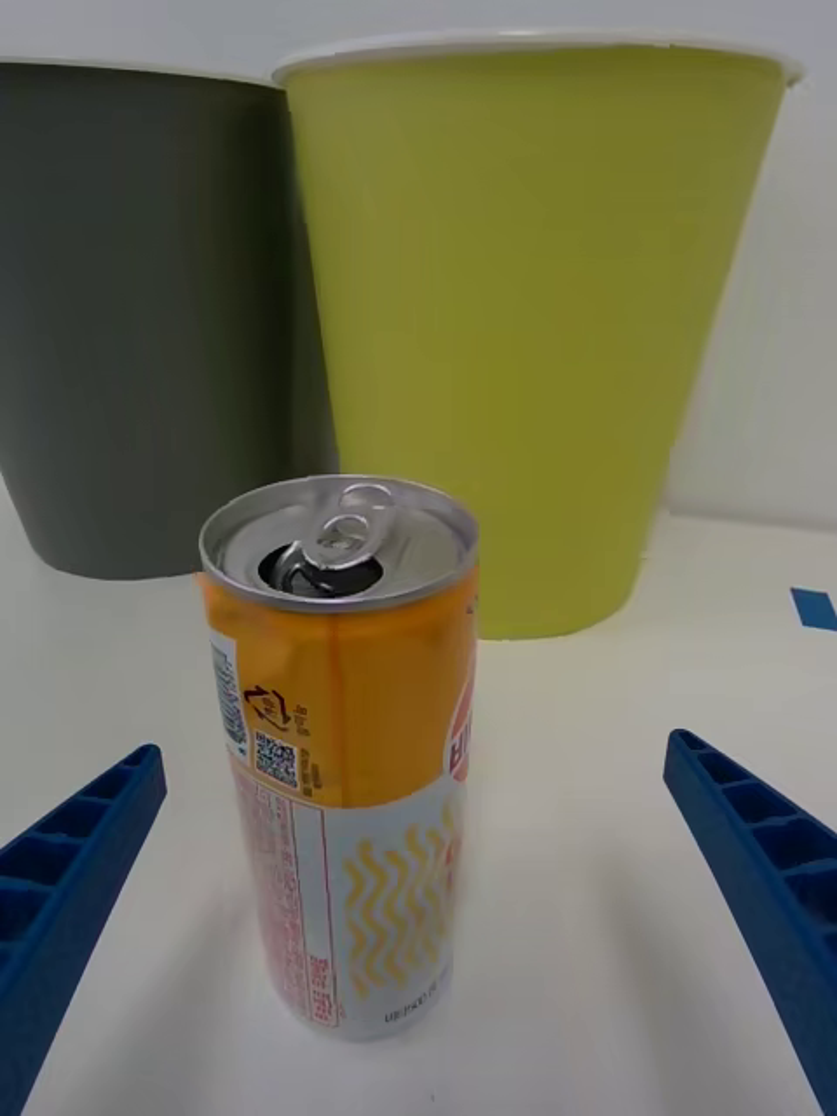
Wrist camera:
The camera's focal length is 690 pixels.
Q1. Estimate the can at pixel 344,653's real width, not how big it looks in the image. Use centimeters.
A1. 4.8 centimeters.

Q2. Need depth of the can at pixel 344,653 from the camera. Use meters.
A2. 0.110 meters.

